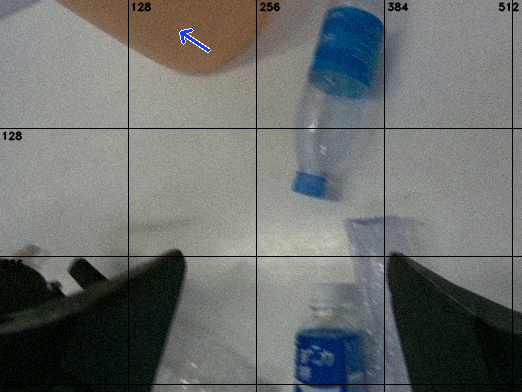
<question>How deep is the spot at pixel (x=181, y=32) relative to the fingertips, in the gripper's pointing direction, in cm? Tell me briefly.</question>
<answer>Around 29.6cm to go.</answer>
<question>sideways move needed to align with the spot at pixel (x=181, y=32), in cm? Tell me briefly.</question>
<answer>11.6cm to the left, more or less.</answer>
